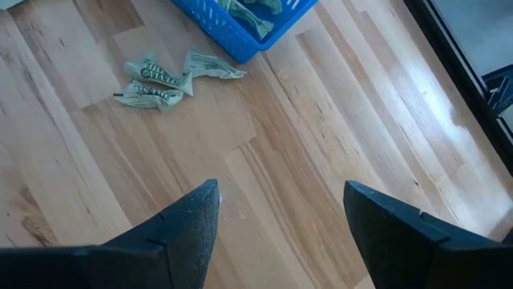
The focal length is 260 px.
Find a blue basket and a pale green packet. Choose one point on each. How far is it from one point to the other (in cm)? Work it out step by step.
Blue basket: pixel (234, 34), depth ~ 22.0 cm
Pale green packet: pixel (139, 96), depth ~ 21.1 cm
Gap across the image ~ 9.3 cm
Depth gap = 22.0 - 21.1 = 0.9 cm
Distance = sqrt(gap across the image**2 + depth gap**2) = sqrt(9.3**2 + 0.9**2) = 9.3 cm
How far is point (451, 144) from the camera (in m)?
0.320
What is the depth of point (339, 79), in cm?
28.6
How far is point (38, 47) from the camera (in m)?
0.202
